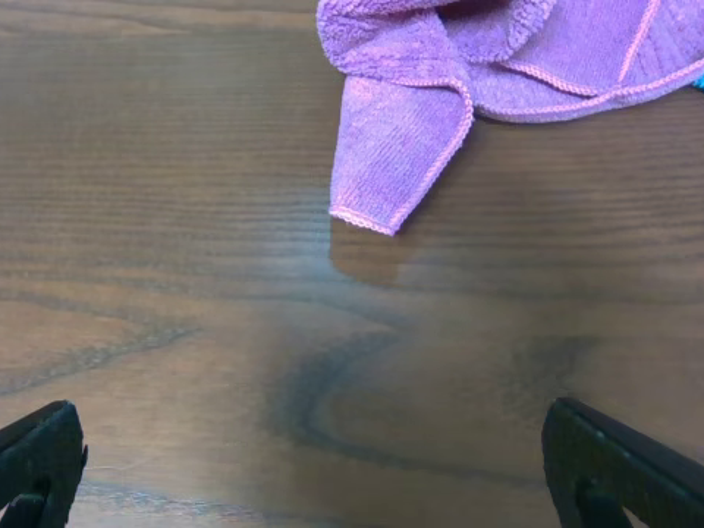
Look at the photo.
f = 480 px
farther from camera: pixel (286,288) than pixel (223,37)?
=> No
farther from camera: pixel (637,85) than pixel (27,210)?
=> Yes
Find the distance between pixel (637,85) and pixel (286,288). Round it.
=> Around 0.20 m
